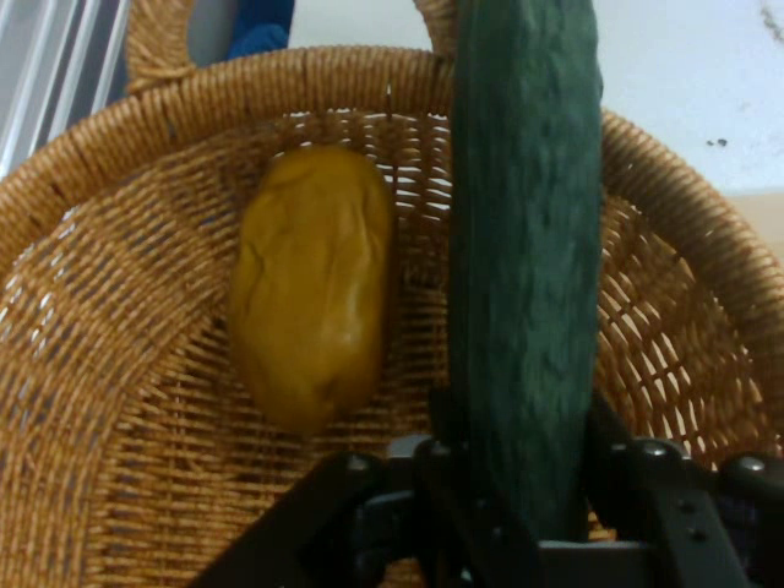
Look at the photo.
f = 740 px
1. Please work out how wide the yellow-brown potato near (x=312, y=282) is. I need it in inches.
1.9 inches
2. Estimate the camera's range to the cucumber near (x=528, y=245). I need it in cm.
14.7 centimetres
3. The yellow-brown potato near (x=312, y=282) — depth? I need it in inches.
8.5 inches
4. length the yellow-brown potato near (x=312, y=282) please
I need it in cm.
9.3 centimetres
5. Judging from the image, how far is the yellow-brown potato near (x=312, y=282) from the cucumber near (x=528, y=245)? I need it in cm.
8.6 centimetres
